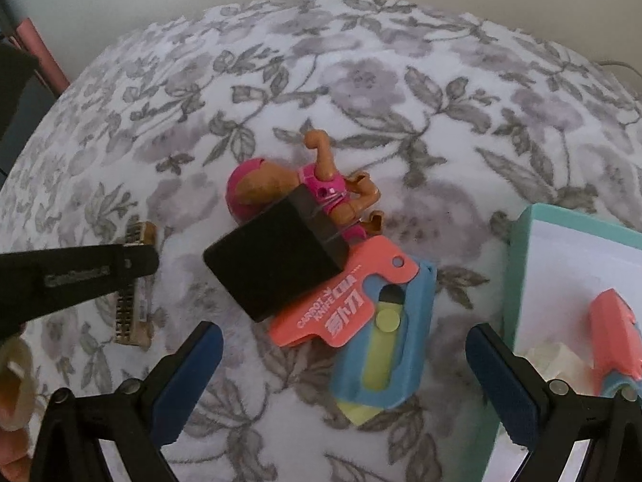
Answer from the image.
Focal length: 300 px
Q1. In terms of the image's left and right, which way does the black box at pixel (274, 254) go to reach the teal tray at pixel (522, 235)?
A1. right

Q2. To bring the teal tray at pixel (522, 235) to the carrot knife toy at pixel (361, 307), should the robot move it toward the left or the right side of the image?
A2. left

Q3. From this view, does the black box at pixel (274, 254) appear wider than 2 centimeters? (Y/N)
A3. Y

